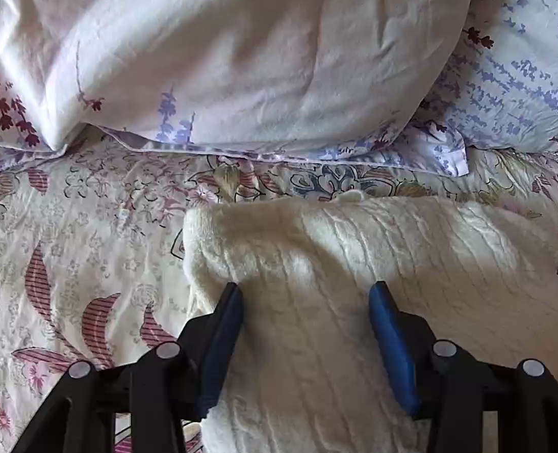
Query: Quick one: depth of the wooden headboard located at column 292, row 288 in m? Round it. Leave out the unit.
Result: not in this picture
Query: Is the spot at column 520, row 44 more remote from the camera than the spot at column 511, row 344? Reply YES or NO.
Result: YES
